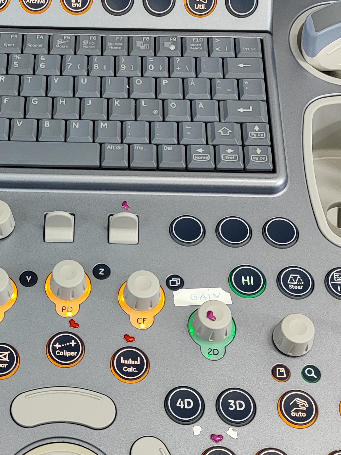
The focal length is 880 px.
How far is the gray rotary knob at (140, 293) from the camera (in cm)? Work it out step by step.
Edges: (142, 270), (142, 311)
Actual span ≈ 2.3 cm
Span in pixels = 311 - 270 = 41 px
Depth = focal length · actual span / span in pixels = 880 · 2.3 / 41 = 49.4 cm
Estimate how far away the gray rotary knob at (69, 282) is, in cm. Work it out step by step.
Edges: (68, 259), (68, 300)
Actual span ≈ 2.3 cm
Span in pixels = 300 - 259 = 41 px
Depth = focal length · actual span / span in pixels = 880 · 2.3 / 41 = 49.4 cm
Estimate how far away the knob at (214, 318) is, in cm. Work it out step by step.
Edges: (212, 300), (212, 342)
Actual span ≈ 2.2 cm
Span in pixels = 342 - 300 = 42 px
Depth = focal length · actual span / span in pixels = 880 · 2.2 / 42 = 46.1 cm
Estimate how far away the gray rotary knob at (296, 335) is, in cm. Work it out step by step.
Edges: (294, 313), (293, 356)
Actual span ≈ 2.4 cm
Span in pixels = √((294 - 293)² + (356 - 313)²) = 43 px
Depth = focal length · actual span / span in pixels = 880 · 2.4 / 43 = 49.1 cm
